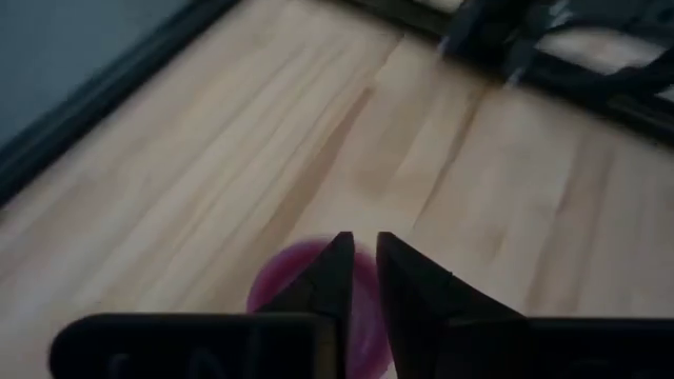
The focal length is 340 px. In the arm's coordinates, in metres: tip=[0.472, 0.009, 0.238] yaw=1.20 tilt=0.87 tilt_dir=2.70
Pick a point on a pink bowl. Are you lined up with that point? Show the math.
Pink bowl: at (272, 277)
Where the gripper would land if lowered straight down: (328, 342)
Error right in the image: about -0.051 m
Error up in the image: about 0.039 m
Image right, in the arm's axes = (cos(yaw), sin(yaw)) = (cos(1.20), sin(1.20)) = (0.362, 0.932)
Image up, in the arm's axes = (-sin(yaw), cos(yaw)) = (-0.932, 0.362)
Move = error right * image right + error up * image up = -0.051 * (0.362, 0.932) + 0.039 * (-0.932, 0.362) = (-0.055, -0.033) m
Goal = tip + move = (0.472, 0.009) + (-0.055, -0.033) = (0.417, -0.024) m
Length of the move = sqrt((-0.055)^2 + (-0.033)^2) = 0.064 m
Lined up (within 0.02 m)? 0.064 >= 0.02, so no
